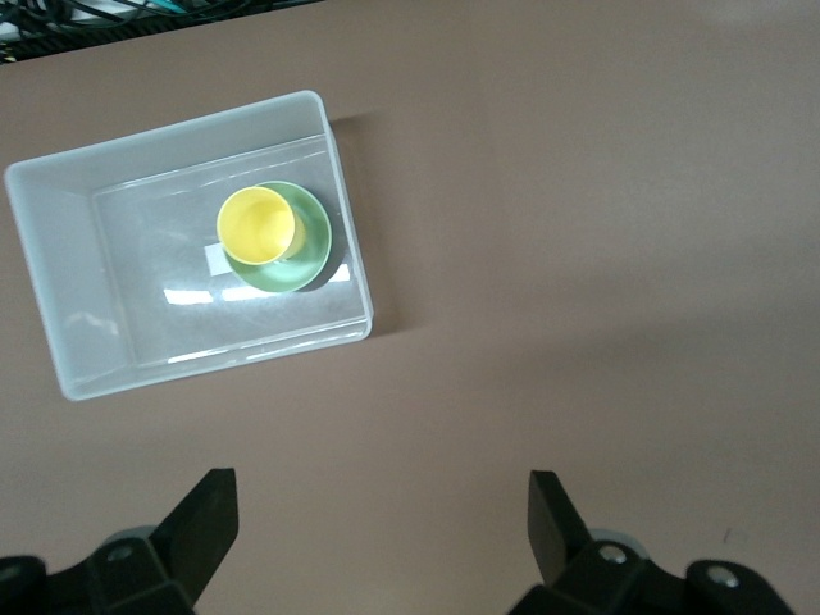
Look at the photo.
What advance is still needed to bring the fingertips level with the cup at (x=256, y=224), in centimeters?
35.0 centimeters
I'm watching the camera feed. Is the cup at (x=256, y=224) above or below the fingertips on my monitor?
above
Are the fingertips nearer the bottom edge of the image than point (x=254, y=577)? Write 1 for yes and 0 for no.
0
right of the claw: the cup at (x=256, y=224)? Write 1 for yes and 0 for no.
0
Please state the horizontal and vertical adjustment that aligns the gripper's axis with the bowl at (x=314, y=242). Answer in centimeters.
9.5 centimeters to the left and 10.4 centimeters up
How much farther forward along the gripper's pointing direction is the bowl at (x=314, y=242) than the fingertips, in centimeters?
36.6 centimeters
